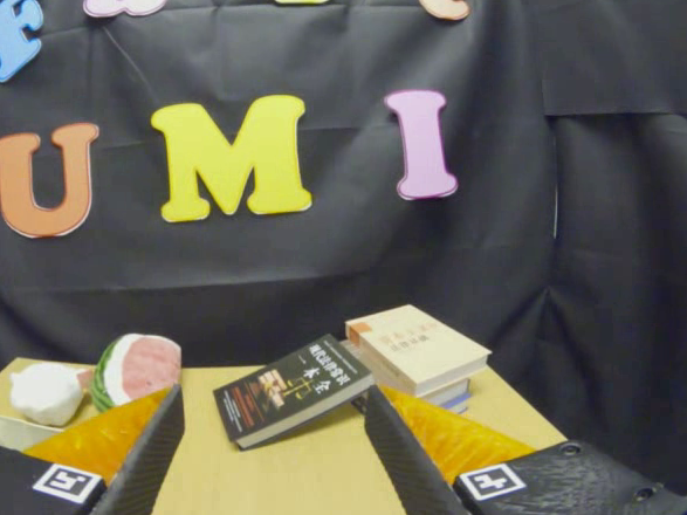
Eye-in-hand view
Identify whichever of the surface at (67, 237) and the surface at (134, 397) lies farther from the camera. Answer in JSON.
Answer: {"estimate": "surface at (67, 237)"}
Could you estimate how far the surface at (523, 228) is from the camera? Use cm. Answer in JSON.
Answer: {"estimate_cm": 99.6}
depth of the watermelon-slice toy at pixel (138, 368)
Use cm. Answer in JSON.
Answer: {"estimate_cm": 55.5}
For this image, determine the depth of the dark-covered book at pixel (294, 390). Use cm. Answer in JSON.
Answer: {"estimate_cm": 59.2}
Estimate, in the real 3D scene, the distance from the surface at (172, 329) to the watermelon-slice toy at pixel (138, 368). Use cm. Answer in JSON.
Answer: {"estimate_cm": 28.8}
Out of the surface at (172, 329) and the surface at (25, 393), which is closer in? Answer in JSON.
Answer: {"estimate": "surface at (25, 393)"}
